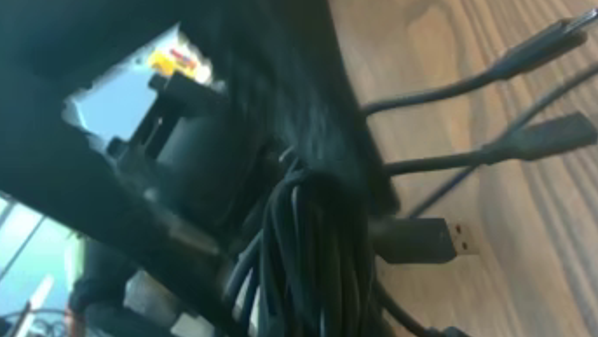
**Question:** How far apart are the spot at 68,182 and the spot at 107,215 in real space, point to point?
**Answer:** 9 mm.

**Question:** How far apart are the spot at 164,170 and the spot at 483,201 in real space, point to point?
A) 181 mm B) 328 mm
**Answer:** A

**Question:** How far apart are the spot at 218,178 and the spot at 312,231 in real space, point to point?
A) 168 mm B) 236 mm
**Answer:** B

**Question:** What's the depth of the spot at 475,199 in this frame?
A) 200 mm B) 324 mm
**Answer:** B

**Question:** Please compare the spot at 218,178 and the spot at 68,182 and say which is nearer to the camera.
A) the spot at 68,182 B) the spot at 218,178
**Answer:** A

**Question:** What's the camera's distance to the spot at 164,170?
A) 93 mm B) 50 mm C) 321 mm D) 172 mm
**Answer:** C

